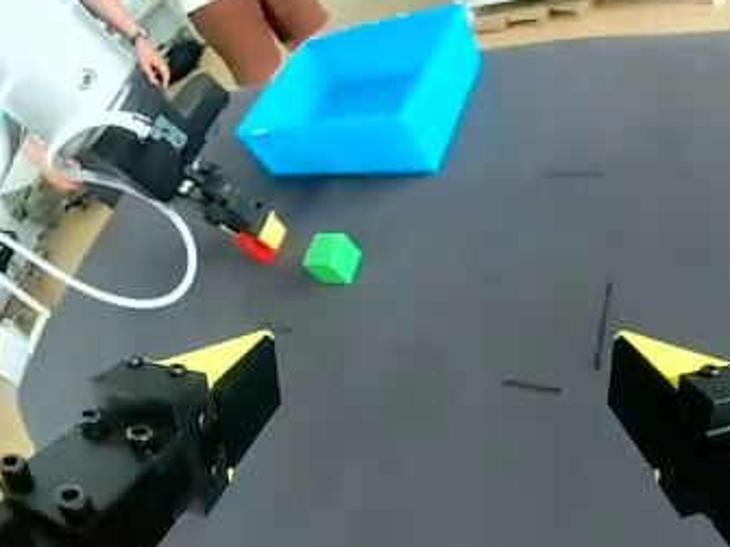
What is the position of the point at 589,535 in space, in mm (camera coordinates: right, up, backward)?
(107, -147, -197)

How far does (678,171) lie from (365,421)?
0.28 metres

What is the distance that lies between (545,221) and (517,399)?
0.13 metres

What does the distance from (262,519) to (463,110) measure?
1.313 feet

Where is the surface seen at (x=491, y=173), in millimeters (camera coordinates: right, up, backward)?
(102, 81, -360)

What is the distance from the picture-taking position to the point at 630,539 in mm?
183

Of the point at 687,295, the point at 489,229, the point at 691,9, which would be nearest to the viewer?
the point at 687,295

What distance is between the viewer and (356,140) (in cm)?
38.8

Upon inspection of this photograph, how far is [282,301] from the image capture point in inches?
16.32

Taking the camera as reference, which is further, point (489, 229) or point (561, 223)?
point (489, 229)

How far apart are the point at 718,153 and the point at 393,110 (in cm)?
33.1

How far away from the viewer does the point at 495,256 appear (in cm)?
31.8

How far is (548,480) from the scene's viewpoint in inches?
8.89

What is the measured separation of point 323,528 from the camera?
28.1cm

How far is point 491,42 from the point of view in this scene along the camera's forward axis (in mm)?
1660

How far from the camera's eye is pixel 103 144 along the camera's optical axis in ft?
0.96

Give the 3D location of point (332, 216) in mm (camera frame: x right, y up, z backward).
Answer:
(-31, 53, -437)

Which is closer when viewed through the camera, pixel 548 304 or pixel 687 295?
pixel 687 295

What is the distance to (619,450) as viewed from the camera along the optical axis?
0.693 ft

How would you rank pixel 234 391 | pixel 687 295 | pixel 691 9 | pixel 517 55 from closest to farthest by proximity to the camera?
pixel 234 391
pixel 687 295
pixel 517 55
pixel 691 9

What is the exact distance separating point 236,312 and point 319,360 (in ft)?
0.40

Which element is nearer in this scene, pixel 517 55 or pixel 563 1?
pixel 517 55

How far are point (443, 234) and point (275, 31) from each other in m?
1.10
